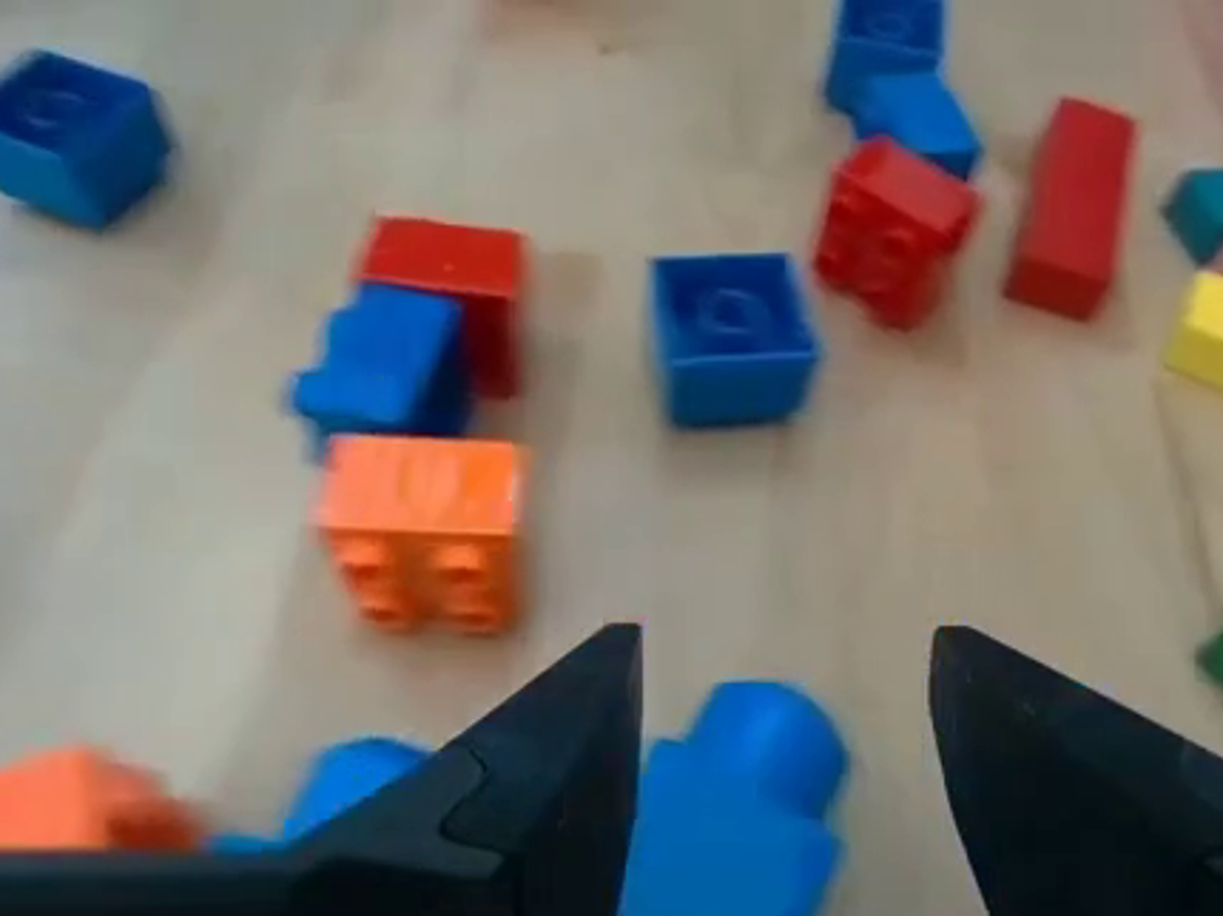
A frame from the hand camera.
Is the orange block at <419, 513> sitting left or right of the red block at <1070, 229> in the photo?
Left.
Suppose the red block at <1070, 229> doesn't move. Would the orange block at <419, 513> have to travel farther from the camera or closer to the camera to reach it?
Farther.
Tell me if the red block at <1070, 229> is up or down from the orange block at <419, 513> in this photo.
Up.
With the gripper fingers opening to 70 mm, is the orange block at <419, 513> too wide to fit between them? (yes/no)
No.
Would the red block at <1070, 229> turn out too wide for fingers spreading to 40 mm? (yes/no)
No.
